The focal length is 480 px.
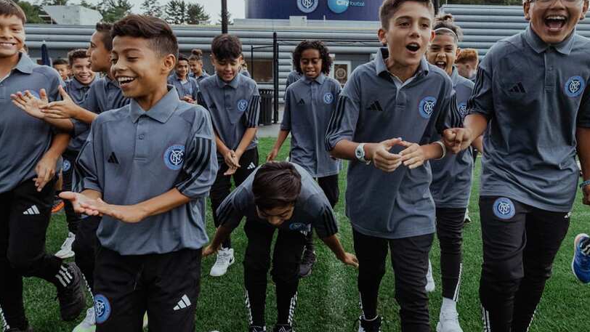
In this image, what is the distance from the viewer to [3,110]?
2840 millimetres

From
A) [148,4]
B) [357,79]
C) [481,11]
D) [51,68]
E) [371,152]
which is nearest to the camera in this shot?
[371,152]

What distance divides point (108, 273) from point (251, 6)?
3055cm

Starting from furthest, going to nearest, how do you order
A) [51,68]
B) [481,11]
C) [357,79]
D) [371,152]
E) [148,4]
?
[148,4], [481,11], [51,68], [357,79], [371,152]

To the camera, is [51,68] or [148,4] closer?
[51,68]

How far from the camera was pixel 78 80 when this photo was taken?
5571 mm

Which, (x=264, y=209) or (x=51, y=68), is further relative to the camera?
(x=51, y=68)

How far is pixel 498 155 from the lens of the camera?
2562 mm

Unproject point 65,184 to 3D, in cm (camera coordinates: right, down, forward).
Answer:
(-283, 23, 618)

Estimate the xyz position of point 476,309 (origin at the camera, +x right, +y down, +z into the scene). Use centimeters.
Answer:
(133, 105, 347)

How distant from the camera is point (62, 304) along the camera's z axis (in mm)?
3310

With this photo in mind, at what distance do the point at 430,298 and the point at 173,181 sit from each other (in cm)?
234

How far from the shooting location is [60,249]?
5.05 m

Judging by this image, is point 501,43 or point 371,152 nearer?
point 371,152

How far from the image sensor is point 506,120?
2485mm

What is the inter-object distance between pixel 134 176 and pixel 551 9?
210 cm

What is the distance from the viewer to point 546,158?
7.85ft

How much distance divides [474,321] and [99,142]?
265 cm

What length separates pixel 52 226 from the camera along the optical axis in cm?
581

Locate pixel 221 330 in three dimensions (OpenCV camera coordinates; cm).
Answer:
(-48, 111, 326)

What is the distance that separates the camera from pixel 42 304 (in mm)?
3698

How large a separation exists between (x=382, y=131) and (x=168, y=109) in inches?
41.5

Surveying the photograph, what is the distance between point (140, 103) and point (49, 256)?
4.89 feet
